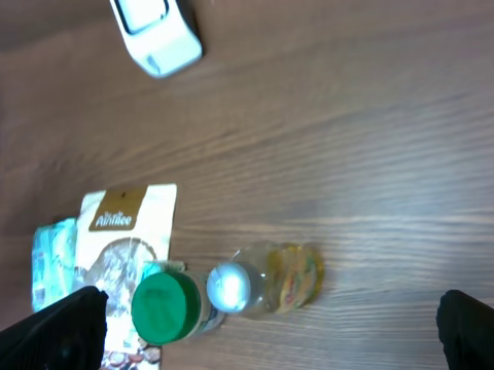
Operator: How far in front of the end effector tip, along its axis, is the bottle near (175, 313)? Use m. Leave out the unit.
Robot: 0.160
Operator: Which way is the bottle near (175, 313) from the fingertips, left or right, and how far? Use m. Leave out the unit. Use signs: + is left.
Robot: 0.098
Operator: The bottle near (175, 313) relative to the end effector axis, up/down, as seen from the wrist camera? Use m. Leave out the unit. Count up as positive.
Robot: -0.169
